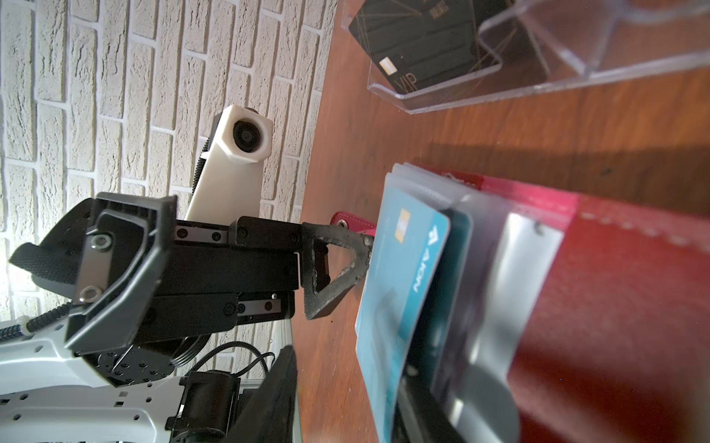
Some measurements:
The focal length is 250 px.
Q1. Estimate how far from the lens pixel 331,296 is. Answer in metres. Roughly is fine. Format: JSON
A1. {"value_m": 0.16}

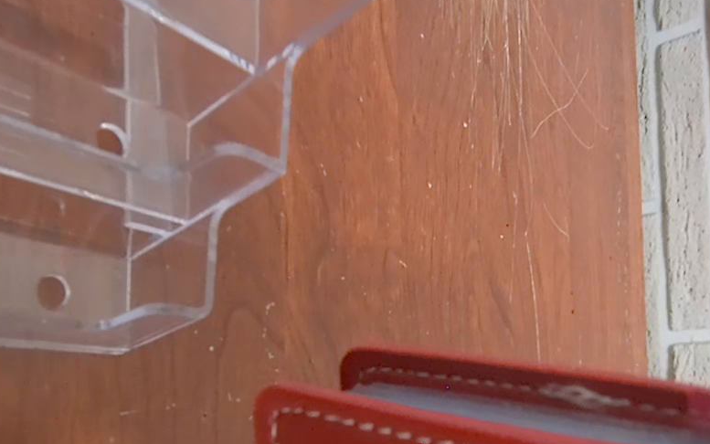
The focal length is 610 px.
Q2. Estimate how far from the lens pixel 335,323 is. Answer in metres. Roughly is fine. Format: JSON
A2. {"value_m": 0.21}

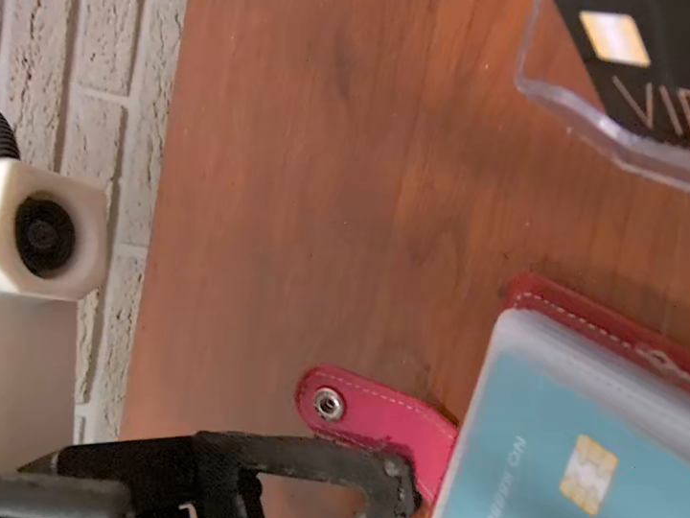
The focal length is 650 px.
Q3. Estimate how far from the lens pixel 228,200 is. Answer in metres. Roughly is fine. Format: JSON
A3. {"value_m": 0.35}

